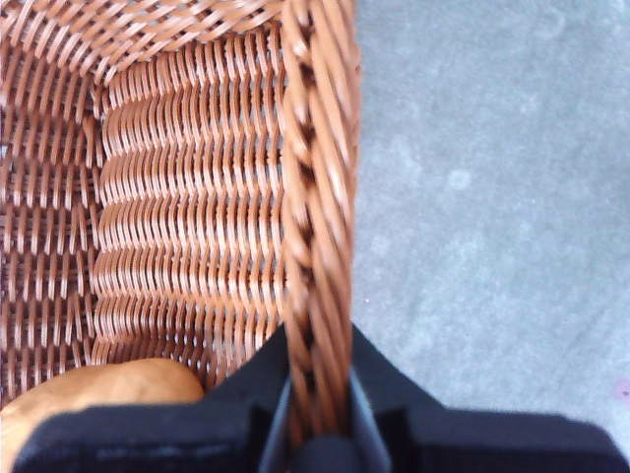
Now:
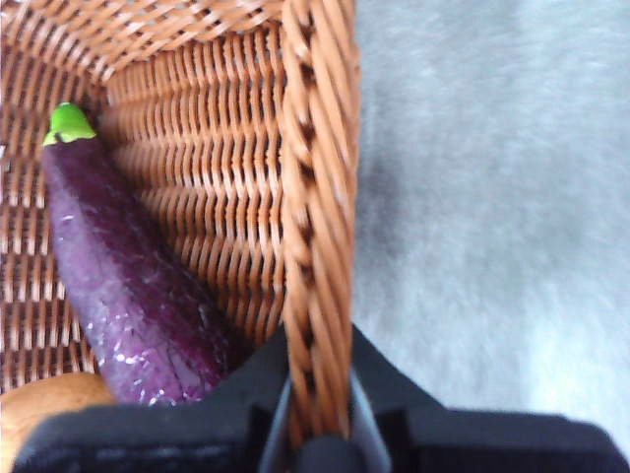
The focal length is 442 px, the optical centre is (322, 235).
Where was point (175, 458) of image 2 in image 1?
on the gripper
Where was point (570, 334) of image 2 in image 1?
out of view
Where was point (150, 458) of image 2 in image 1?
on the gripper
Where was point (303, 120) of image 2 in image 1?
moved
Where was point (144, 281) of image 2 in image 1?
moved
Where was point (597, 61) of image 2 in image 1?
out of view
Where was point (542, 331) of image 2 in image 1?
out of view
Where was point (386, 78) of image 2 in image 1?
out of view
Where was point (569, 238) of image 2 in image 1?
out of view
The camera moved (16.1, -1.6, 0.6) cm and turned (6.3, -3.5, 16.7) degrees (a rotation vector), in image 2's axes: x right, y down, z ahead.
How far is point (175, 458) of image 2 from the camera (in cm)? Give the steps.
Match in image 1: it moves with the camera, so can't triangulate
Depth by eye ~ 5.3 cm
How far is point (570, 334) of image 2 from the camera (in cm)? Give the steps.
Match in image 1: out of view, so can't triangulate
Depth by eye ~ 14.8 cm
